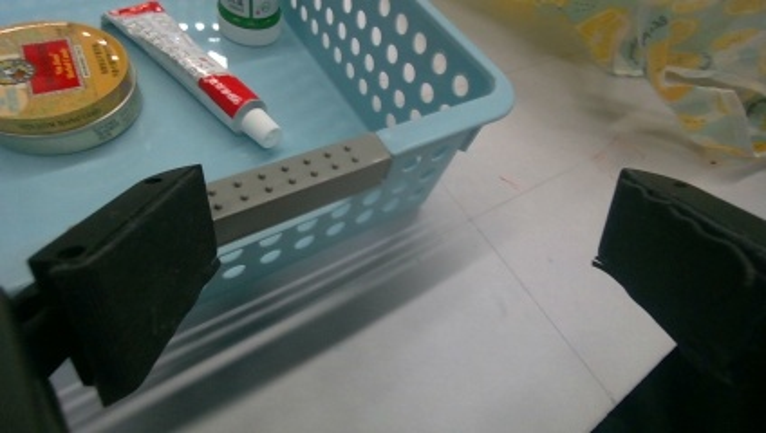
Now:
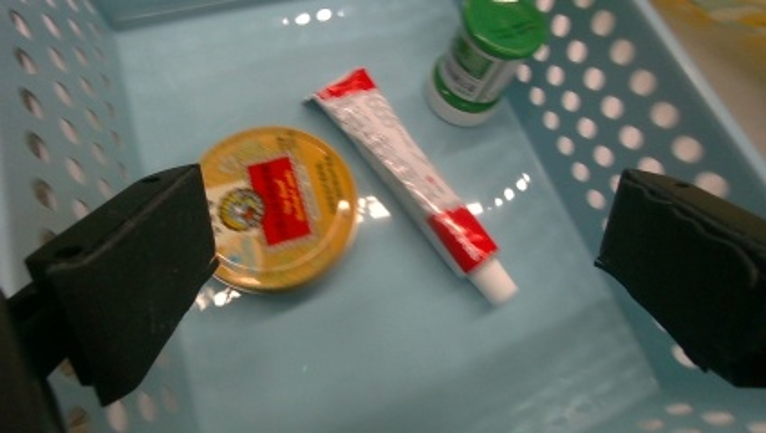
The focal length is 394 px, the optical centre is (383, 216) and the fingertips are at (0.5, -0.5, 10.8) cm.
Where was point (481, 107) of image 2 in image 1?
[261, 24]
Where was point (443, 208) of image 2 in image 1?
[211, 73]
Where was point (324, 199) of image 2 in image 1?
[96, 65]
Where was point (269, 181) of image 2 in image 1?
[44, 54]
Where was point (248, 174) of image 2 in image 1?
[22, 50]
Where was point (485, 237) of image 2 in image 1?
[247, 91]
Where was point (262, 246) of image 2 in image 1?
[28, 94]
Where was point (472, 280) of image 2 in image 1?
[243, 129]
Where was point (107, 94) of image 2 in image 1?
out of view
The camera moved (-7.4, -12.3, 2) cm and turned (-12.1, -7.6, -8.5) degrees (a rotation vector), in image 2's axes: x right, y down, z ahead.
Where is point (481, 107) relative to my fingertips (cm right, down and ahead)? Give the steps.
Match in image 1: (261, 24)
Lens distortion: small
With the camera's turn undone = (261, 24) rotated by (12.1, 7.6, 8.5) degrees = (342, -99)
Shift in y = -99 - 107 = -206 px
Pixels from centre = -99 - 216 = -315 px
Depth = (focal length · move down - pixels from centre · move ahead) / shift = (394 · (-12.3) - (-315) · 2) / (-206) = (-4846.2 - (-630)) / (-206) = -4216.2 / (-206) = 20.5 cm
Right of the camera = (x - centre x) · depth / focal length = (481 - 383) · 20.5 / 394 = 5.1 cm
Down from the camera = (y - centre y) · depth / focal length = (107 - 216) · 20.5 / 394 = -5.7 cm
Offset = (right, down, depth) - fingertips = (5.1, -5.7, 20.5) - (0.5, -0.5, 10.8) = (4.6, -5.2, 9.7) cm
Would closing now pinch that exact spot? no
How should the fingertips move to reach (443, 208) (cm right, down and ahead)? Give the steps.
Match in image 1: (211, 73)
Lens distortion: small
With the camera's turn undone = (211, 73) rotated by (12.1, 7.6, 8.5) degrees = (285, -44)
Shift in y = -44 - 208 = -252 px
Pixels from centre = -44 - 216 = -260 px
Depth = (focal length · move down - pixels from centre · move ahead) / shift = (394 · (-12.3) - (-260) · 2) / (-252) = (-4846.2 - (-520)) / (-252) = -4326.2 / (-252) = 17.2 cm
Right of the camera = (x - centre x) · depth / focal length = (443 - 383) · 17.2 / 394 = 2.6 cm
Down from the camera = (y - centre y) · depth / focal length = (208 - 216) · 17.2 / 394 = -0.3 cm
Offset = (right, down, depth) - fingertips = (2.6, -0.3, 17.2) - (0.5, -0.5, 10.8) = (2.1, 0.2, 6.4) cm
Would closing now pinch that exact spot? no
